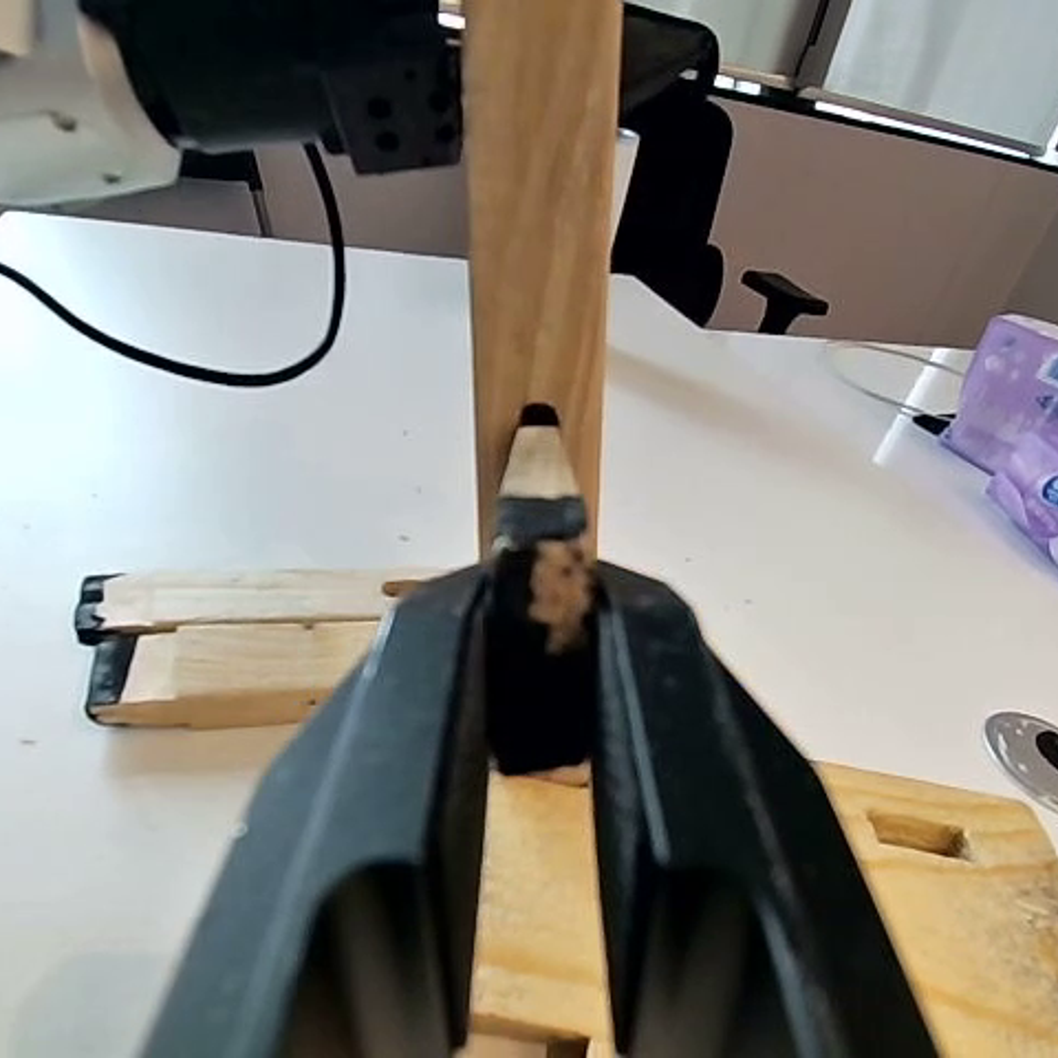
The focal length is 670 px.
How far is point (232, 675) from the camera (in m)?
0.244
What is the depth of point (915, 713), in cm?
31.3
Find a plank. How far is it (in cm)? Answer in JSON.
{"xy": [541, 56], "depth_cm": 10.7}
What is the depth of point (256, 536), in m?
0.327
